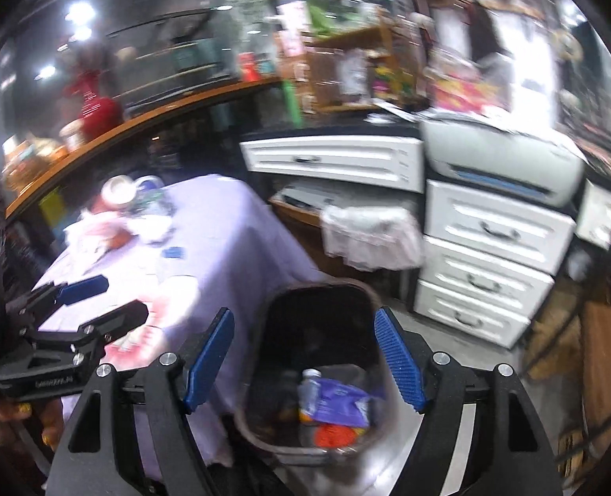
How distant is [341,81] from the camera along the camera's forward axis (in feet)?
2.474

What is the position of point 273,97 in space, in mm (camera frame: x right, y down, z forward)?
(-190, -910, 1257)

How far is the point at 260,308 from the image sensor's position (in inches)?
16.39

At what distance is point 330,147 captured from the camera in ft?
2.327

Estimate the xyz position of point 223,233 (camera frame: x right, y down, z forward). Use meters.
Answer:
(-0.111, -0.020, 0.316)

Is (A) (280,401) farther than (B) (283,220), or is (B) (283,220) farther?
(B) (283,220)

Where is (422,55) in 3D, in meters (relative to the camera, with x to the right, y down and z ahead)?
(0.408, -0.669, 0.566)

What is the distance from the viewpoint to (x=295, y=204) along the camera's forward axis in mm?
1064

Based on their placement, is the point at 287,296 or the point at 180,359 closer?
the point at 180,359

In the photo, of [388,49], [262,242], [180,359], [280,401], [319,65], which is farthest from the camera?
[319,65]

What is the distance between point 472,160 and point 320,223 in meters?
0.627

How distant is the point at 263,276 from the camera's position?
15.97 inches

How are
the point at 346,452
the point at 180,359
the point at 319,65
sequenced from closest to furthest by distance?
the point at 180,359
the point at 346,452
the point at 319,65

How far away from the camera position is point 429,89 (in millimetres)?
635

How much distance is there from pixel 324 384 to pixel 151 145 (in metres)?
2.857

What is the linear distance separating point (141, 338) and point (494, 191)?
0.708 m

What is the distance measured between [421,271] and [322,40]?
87.7 cm

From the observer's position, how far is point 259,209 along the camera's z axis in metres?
0.433

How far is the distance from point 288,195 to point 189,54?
116.4cm

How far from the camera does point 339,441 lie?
0.381 m

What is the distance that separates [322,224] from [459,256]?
489mm

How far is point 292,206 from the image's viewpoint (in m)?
1.060

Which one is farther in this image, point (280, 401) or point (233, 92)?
point (233, 92)
